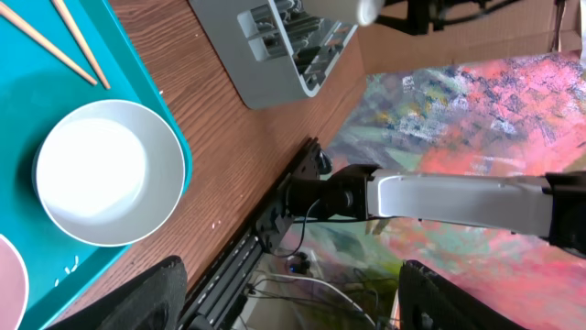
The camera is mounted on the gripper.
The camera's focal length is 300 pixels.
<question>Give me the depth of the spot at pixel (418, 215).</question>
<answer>About 14.4 in</answer>
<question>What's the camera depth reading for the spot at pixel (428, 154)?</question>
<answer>About 38.7 in</answer>
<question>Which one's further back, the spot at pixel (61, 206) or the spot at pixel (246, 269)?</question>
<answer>The spot at pixel (246, 269)</answer>
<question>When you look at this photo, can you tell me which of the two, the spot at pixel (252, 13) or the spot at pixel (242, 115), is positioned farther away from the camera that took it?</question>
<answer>The spot at pixel (242, 115)</answer>
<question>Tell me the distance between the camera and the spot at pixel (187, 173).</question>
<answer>About 13.3 in</answer>
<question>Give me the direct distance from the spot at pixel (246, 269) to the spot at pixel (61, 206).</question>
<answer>About 9.8 in</answer>
